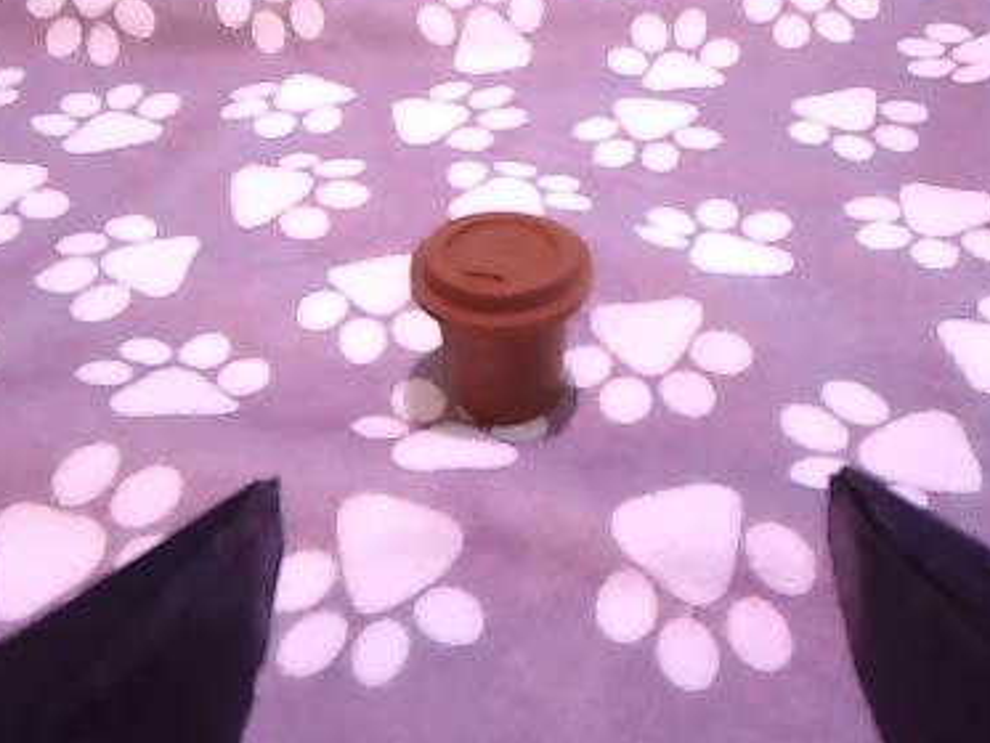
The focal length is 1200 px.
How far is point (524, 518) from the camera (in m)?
0.189
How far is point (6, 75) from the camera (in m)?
0.314
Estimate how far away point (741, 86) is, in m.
0.301
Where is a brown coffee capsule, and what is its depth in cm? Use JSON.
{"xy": [502, 277], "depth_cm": 19.6}
